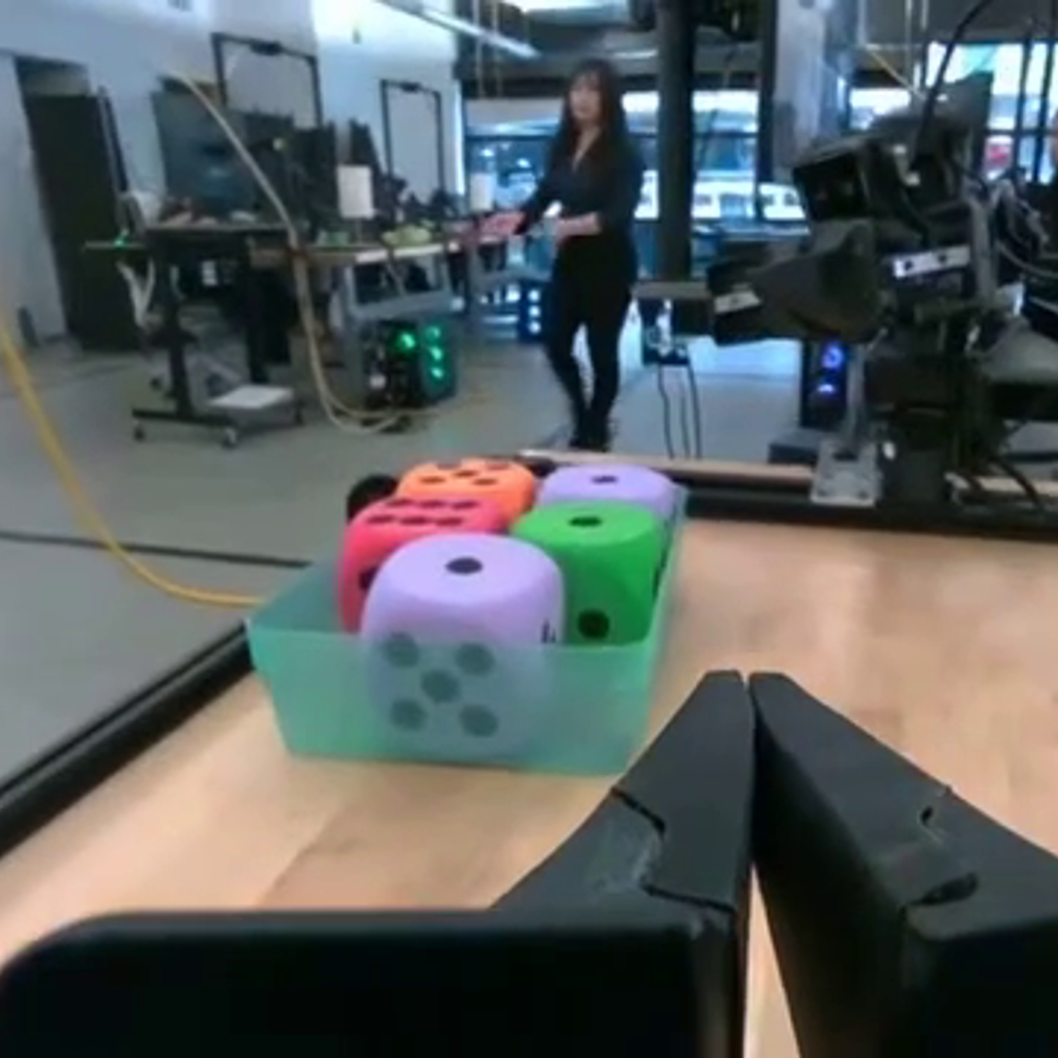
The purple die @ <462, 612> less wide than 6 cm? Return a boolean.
false
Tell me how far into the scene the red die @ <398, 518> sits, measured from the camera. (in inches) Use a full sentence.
The red die @ <398, 518> lies at roughly 18.9 in from the camera.
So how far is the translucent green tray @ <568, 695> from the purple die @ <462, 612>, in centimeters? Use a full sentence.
The vector from the translucent green tray @ <568, 695> to the purple die @ <462, 612> has a length of 5.6 cm.
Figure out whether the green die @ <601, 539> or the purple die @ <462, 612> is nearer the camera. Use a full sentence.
Looking at the purple die @ <462, 612> and the green die @ <601, 539>, the camera sits closer to the purple die.
